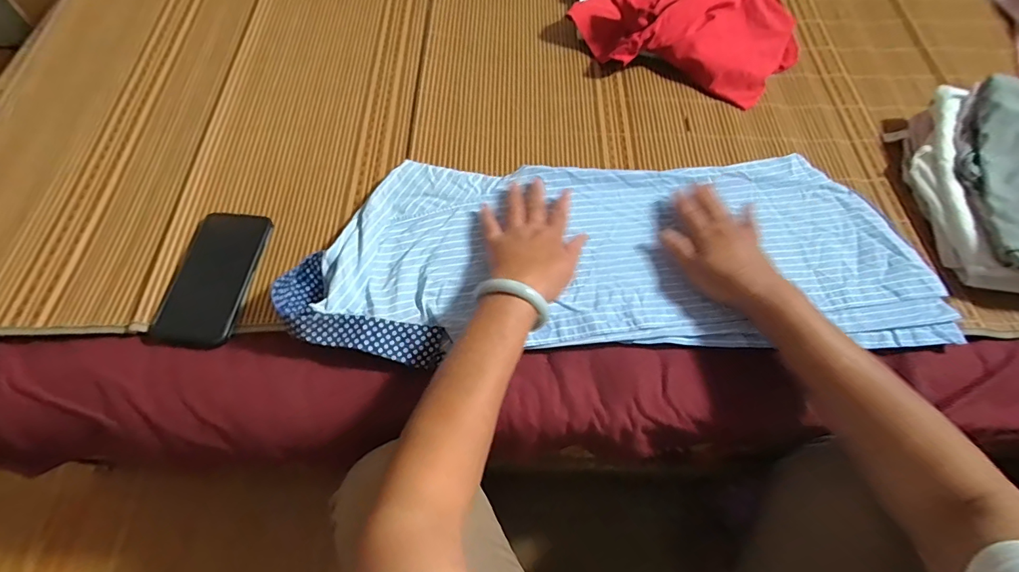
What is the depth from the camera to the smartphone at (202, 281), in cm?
51.3
